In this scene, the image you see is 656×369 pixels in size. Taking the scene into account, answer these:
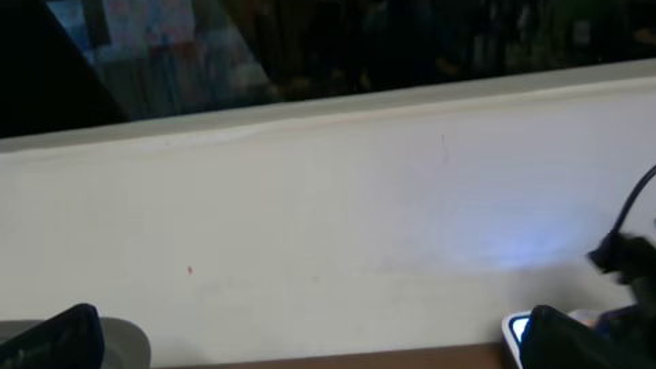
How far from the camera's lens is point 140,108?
0.566 meters

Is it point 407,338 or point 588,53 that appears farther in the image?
point 407,338

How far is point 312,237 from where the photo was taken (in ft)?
1.939

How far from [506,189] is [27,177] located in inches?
24.33

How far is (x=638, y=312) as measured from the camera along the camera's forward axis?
40.0 cm

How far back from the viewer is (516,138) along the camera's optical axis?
54.5cm

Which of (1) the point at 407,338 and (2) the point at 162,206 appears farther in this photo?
(1) the point at 407,338

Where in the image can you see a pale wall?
(319, 228)

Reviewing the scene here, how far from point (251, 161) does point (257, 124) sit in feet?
0.156

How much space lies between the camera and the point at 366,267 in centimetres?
60.9

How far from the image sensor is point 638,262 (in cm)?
41.0

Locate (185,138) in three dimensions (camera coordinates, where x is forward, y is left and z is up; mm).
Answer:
(541, 177, 58)

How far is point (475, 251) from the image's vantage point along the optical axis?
0.602 metres

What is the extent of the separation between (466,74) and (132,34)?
1.371 ft

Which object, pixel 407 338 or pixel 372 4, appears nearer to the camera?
pixel 372 4

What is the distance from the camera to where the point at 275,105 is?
56.5 centimetres

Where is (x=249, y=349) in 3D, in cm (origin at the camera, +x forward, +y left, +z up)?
(66.1, 11.8, -24.6)

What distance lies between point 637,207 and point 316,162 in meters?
0.416
